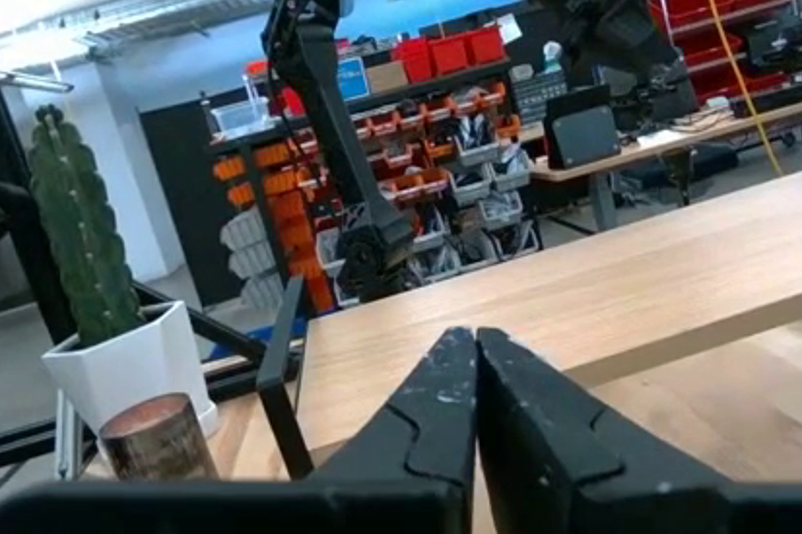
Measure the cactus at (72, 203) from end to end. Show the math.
Real size ≈ 23.5 cm
Edges: (42, 107), (114, 335)
Apparent size = √((114 − 42)² + (335 − 107)²) = 239 px
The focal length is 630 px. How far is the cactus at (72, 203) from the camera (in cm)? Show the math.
Distance from the camera = focal length × real size / apparent size = 630 × 23.5 / 239 = 61.9 cm
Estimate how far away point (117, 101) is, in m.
4.902
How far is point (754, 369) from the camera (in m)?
0.500
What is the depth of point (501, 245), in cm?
251.1
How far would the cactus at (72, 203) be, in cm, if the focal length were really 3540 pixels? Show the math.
Distance from the camera = focal length × real size / apparent size = 3540 × 23.5 / 239 = 348.1 cm
